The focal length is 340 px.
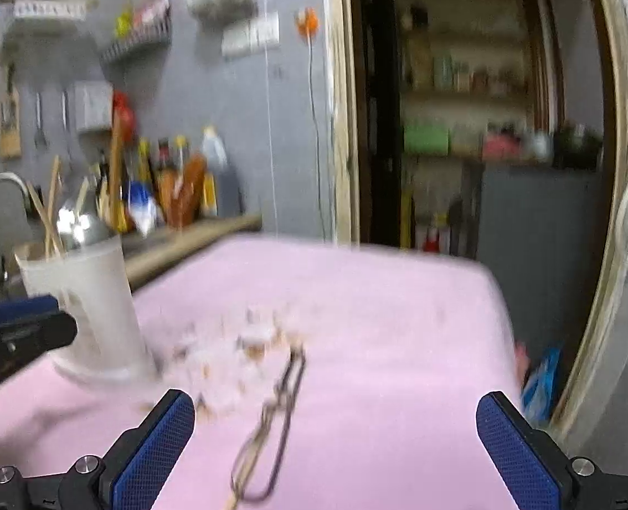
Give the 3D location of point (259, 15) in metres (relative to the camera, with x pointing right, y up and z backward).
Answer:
(-0.150, 0.637, -0.728)

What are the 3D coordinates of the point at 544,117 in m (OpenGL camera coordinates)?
(1.230, 0.795, -1.439)

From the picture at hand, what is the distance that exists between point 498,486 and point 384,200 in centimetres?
150.6

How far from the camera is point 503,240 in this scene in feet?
3.32

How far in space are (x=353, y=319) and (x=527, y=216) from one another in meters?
0.92

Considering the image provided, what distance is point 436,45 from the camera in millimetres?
1665

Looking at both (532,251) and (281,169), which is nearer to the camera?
(281,169)

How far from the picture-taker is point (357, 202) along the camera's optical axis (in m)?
0.85

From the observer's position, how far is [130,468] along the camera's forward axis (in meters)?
0.06

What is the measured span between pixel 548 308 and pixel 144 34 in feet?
5.23

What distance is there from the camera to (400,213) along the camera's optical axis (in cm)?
159.5

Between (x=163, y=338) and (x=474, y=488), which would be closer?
(x=474, y=488)

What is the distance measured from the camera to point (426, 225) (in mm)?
1863

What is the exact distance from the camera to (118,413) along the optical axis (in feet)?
0.73

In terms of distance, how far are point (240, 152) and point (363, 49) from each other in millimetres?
442

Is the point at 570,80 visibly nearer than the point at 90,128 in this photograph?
No

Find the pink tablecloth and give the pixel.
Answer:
(361, 506)

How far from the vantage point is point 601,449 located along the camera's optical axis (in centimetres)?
57.1
